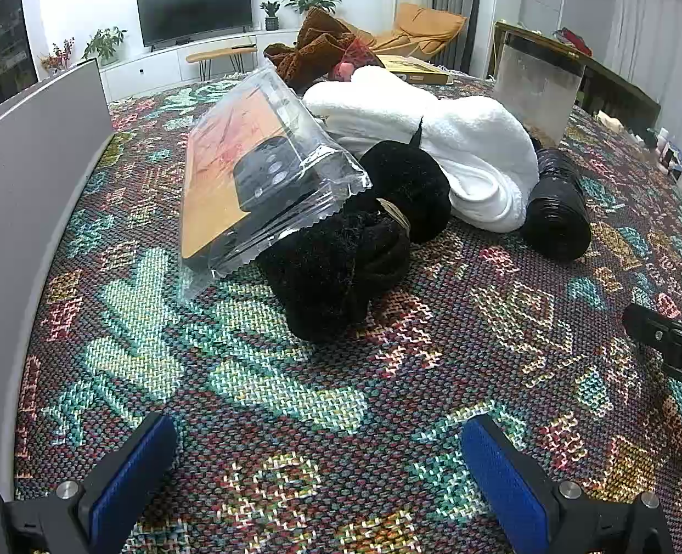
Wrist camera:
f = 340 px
<question>Work out how far the patterned tablecloth located at [291, 491] is from the camera's viewpoint.</question>
<answer>3.5 in</answer>
<question>Which lies at the greater depth: pixel [231, 314] or the black plastic-wrapped roll located at [557, 212]?</question>
<answer>The black plastic-wrapped roll located at [557, 212]</answer>
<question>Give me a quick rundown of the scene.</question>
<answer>A gripper with blue pads is over a colorful woven surface with a pile of items on it, including a packet in clear wrap, a bundled black fuzzy item, white fabric, a black roll and a clear container. Behind it is a living room with a dark screen on the wall, a white cabinet, plants and a tan chair.</answer>
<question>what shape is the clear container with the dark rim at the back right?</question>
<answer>Roughly cylindrical</answer>
<question>Can you estimate how far the white towel located at [455, 146] is from the black plastic-wrapped roll located at [557, 212]?</question>
<answer>2.6 in</answer>
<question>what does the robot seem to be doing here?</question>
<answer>Probably picking up or sorting household items</answer>
